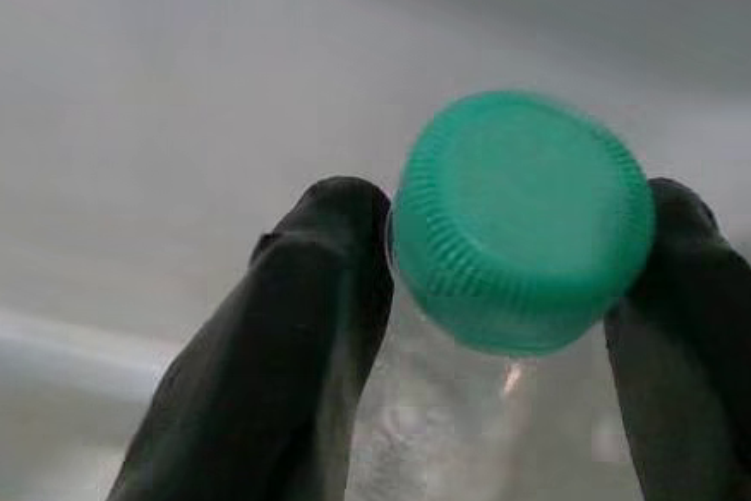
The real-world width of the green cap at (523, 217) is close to 2.9 cm.
